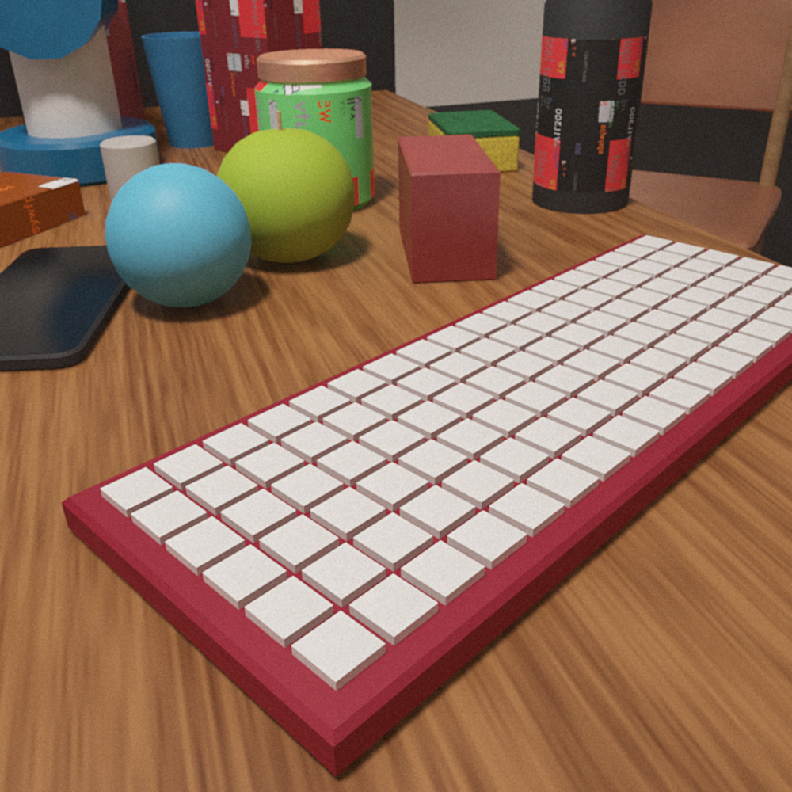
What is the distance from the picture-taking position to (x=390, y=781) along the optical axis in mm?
180

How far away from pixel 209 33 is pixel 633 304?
1.685 feet

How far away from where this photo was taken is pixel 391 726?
19.0 cm

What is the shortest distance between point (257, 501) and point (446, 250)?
0.235m

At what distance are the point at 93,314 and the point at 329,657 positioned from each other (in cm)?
26.8

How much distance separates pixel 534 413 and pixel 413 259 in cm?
17.4

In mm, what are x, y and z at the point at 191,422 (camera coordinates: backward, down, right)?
(-321, 11, -82)

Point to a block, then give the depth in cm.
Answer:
(447, 208), 42.9 cm

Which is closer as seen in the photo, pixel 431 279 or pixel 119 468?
pixel 119 468

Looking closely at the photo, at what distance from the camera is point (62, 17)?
0.600m

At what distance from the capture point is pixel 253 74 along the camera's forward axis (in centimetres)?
69.3

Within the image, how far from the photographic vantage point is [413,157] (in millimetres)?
451

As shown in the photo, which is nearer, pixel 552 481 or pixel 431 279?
pixel 552 481

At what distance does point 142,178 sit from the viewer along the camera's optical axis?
1.275 feet

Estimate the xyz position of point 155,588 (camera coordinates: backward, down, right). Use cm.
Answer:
(-22.0, 5.3, -6.6)

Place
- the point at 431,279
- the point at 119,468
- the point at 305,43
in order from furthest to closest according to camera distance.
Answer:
the point at 305,43, the point at 431,279, the point at 119,468

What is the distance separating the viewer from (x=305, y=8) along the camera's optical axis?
2.261ft

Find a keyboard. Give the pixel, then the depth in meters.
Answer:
(441, 482), 0.257 meters

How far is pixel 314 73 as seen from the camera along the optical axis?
520 mm
